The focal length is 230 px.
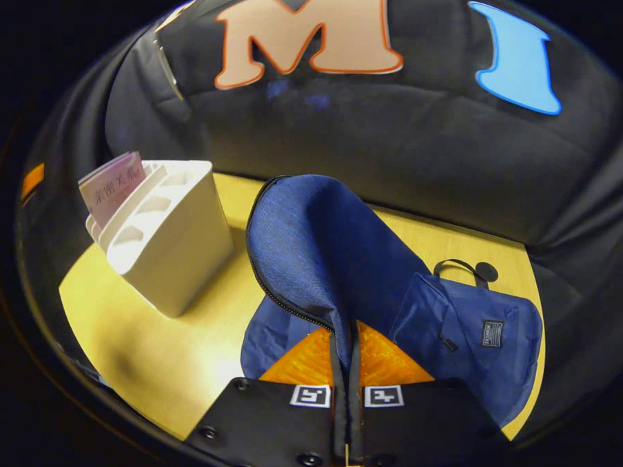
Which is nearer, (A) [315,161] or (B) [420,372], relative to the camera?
(B) [420,372]

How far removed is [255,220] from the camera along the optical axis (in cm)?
13.1

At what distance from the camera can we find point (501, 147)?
0.240m

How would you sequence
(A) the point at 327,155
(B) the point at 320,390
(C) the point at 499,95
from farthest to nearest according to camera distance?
1. (A) the point at 327,155
2. (C) the point at 499,95
3. (B) the point at 320,390

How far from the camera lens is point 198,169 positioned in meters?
0.346

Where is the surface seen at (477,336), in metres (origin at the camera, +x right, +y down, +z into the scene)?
(0.211, 0.158, 0.199)

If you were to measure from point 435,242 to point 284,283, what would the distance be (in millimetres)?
373

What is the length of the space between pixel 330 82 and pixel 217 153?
0.351 m

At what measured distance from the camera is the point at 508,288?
0.278 meters

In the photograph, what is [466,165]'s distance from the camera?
30.2 cm

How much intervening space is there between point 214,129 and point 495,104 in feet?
1.887

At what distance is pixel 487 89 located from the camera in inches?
7.25

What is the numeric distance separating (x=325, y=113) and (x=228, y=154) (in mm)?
281

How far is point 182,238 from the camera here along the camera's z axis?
29.9 cm

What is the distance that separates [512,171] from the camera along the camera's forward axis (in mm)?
256

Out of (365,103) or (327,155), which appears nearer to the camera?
(365,103)

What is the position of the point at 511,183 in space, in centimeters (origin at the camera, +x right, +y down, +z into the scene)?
(36.4, -11.0, 27.2)

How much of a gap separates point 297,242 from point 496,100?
0.382m

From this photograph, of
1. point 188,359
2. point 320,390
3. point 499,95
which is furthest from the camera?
point 188,359

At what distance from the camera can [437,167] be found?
0.334 m

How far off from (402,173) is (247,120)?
353 millimetres

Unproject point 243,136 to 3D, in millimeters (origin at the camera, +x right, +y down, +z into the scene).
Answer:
(-164, -247, 446)
